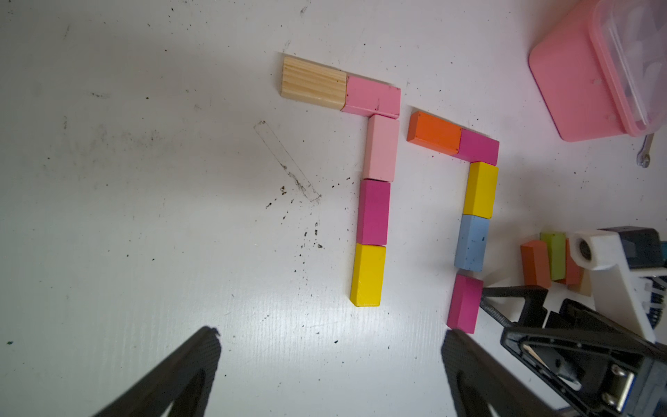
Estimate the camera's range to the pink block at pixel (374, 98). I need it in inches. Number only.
9.1
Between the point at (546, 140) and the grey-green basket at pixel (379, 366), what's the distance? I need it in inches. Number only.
no grey-green basket visible
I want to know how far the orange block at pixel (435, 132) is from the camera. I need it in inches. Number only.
10.0
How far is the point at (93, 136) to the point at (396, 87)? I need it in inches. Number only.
10.4
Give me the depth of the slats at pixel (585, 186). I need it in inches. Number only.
not in frame
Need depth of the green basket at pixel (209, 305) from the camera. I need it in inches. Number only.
not found
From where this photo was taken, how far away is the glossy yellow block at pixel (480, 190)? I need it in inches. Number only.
10.8
